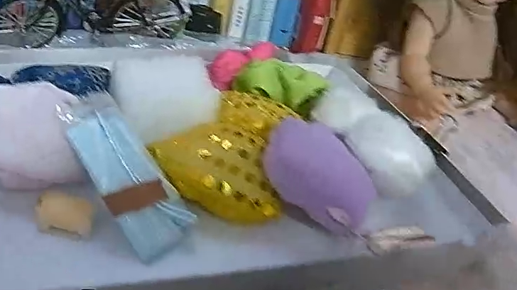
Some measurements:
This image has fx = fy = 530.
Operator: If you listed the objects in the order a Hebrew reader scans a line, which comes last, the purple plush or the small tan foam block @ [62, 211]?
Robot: The small tan foam block
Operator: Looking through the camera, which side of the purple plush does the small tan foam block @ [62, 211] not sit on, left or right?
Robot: Right
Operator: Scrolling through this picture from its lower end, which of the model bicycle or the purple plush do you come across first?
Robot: The purple plush
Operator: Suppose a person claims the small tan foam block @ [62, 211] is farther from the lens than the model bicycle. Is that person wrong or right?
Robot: Wrong
